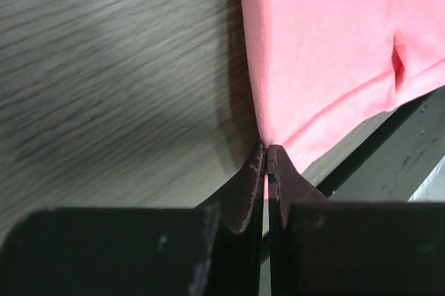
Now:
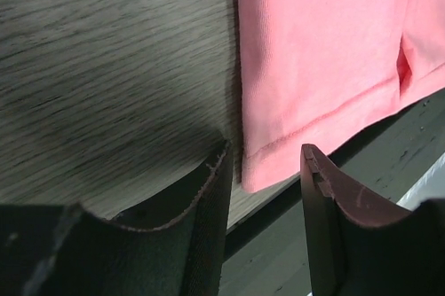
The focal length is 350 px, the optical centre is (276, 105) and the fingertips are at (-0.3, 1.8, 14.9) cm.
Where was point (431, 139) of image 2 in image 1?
[432, 141]
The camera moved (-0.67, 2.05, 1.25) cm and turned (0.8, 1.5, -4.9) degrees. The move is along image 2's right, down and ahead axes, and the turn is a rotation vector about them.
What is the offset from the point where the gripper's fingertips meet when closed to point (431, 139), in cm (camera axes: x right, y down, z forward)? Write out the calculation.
Same point in image 1: (432, 141)
Lens distortion: small
Corrected for the turn = (432, 141) rotated by (-0.8, -1.5, 4.9) degrees = (418, 158)
Parallax in y = 158 - 139 = 19 px
Pixels from centre = 158 - 105 = 53 px
Depth = (focal length * move down - pixels from centre * move ahead) / parallax = (350 * 2.05 - 53 * 1.25) / 19 = (717.5 - 66.25) / 19 = 651.25 / 19 = 34.3 cm
Right of the camera = (x - centre x) * depth / focal length = (431 - 276) * 34.3 / 350 = 15.2 cm
Down from the camera = (y - centre y) * depth / focal length = (139 - 105) * 34.3 / 350 = 3.3 cm
From the fingertips = (right, down, depth) - fingertips = (15.2, 3.3, 34.3) - (-0.3, 1.8, 14.9) = (15.5, 1.5, 19.4) cm
Would closing now pinch that exact spot? no
